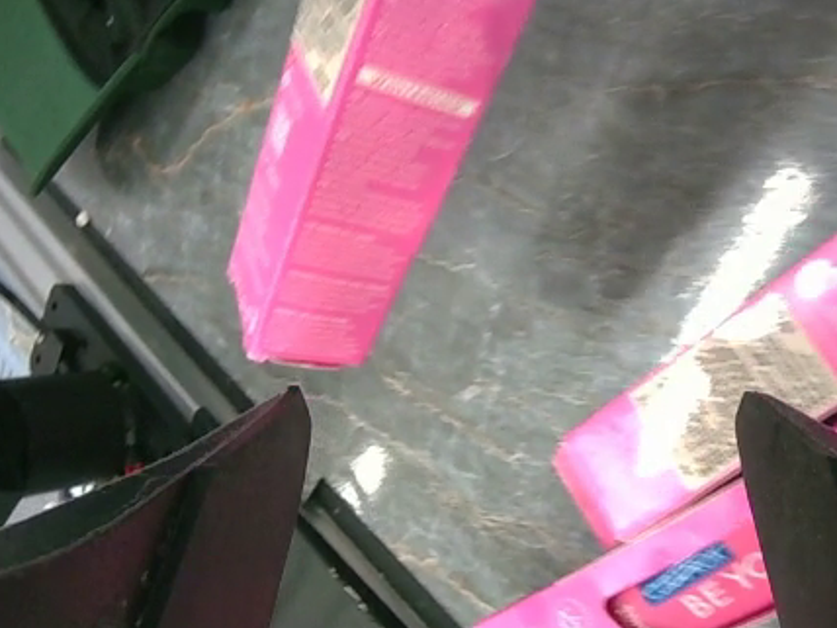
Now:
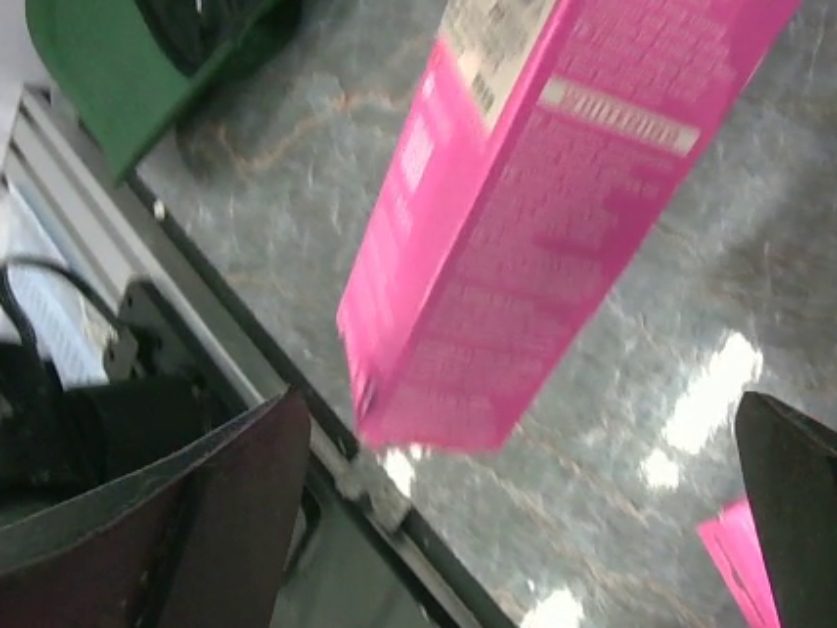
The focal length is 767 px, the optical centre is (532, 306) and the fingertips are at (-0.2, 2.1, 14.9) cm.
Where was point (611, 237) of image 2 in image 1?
[424, 182]
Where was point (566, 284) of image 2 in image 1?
[395, 221]
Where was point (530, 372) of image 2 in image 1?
[379, 295]
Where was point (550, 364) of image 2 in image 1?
[396, 291]
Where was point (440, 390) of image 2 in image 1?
[308, 311]
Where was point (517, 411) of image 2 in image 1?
[376, 335]
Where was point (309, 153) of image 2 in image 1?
[217, 155]
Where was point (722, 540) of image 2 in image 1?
[571, 470]
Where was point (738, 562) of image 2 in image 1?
[583, 487]
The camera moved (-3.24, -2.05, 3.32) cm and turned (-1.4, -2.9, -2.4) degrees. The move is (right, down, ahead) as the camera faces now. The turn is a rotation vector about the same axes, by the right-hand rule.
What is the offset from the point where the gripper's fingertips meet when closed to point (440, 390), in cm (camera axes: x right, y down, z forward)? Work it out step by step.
In image 1: (308, 311)
Lens distortion: small
Corrected for the turn = (308, 311) rotated by (1.4, 2.9, 2.4) degrees = (350, 284)
Shift in y = 284 - 390 = -106 px
Pixels from centre = 284 - 306 = -22 px
Depth = (focal length * move down - pixels from centre * move ahead) / shift = (767 * (-2.05) - (-22) * 3.32) / (-106) = (-1572.35 - (-73.04)) / (-106) = -1499.31 / (-106) = 14.1 cm
Right of the camera = (x - centre x) * depth / focal length = (440 - 532) * 14.1 / 767 = -1.7 cm
Down from the camera = (y - centre y) * depth / focal length = (390 - 306) * 14.1 / 767 = 1.5 cm
From the fingertips = (right, down, depth) - fingertips = (-1.7, 1.5, 14.1) - (-0.2, 2.1, 14.9) = (-1.5, -0.6, -0.8) cm
Between the fingers? yes
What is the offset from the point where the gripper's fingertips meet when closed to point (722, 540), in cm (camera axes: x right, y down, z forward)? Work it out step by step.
In image 1: (571, 470)
Lens distortion: small
Corrected for the turn = (571, 470) rotated by (1.4, 2.9, 2.4) degrees = (603, 453)
Shift in x = 603 - 722 = -119 px
Pixels from centre = 603 - 532 = 71 px
Depth = (focal length * move right - pixels from centre * move ahead) / shift = (767 * (-3.24) - 71 * 3.32) / (-119) = (-2485.08 - 235.72) / (-119) = -2720.8 / (-119) = 22.9 cm
Right of the camera = (x - centre x) * depth / focal length = (722 - 532) * 22.9 / 767 = 5.7 cm
Down from the camera = (y - centre y) * depth / focal length = (540 - 306) * 22.9 / 767 = 7.0 cm
From the fingertips = (right, down, depth) - fingertips = (5.7, 7.0, 22.9) - (-0.2, 2.1, 14.9) = (5.9, 4.9, 8.0) cm
Between the fingers? no
